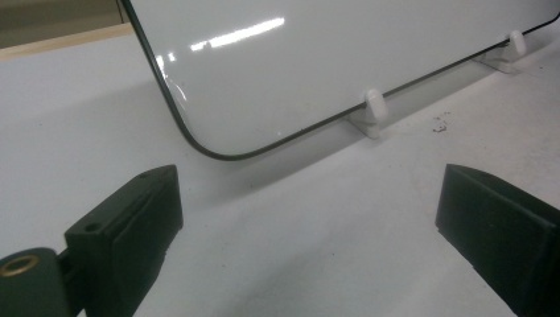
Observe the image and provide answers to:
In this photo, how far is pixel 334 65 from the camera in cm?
18.4

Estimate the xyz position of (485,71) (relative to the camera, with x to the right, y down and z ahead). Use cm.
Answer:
(19.5, -8.2, 27.0)

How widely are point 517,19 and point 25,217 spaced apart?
41.2cm

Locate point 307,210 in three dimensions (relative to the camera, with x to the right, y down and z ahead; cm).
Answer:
(1.6, 3.1, 17.3)

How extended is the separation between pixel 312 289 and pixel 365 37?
0.161 m

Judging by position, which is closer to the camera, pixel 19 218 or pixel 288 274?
pixel 288 274

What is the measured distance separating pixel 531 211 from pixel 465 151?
0.519 feet

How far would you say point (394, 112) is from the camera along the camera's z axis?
232 millimetres

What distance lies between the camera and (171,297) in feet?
0.464

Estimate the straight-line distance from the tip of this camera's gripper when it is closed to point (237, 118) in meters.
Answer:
0.067

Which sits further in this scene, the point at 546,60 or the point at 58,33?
the point at 58,33

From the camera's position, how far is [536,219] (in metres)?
0.063

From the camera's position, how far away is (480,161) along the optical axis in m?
0.196

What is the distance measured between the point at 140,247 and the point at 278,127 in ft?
0.379

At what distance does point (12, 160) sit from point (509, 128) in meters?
0.367

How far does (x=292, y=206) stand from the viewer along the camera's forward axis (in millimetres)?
175

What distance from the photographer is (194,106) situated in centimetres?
15.3

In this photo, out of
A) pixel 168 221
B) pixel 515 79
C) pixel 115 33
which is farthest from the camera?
pixel 115 33

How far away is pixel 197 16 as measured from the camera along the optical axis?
151 mm

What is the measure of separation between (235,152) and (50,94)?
206mm

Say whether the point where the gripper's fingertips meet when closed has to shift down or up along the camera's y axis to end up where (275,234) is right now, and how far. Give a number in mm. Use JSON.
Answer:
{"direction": "down", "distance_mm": 36}

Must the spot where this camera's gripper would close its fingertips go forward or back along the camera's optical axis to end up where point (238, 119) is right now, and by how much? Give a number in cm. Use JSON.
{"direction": "forward", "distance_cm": 4.9}

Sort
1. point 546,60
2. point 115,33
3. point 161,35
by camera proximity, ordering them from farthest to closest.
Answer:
point 115,33
point 546,60
point 161,35

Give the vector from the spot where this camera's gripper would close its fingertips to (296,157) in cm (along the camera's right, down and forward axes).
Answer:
(0.2, -0.8, 8.7)

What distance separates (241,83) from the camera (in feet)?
0.531

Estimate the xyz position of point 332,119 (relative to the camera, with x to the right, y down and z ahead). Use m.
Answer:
(0.034, -0.025, 0.187)

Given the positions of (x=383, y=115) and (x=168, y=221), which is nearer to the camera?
(x=168, y=221)
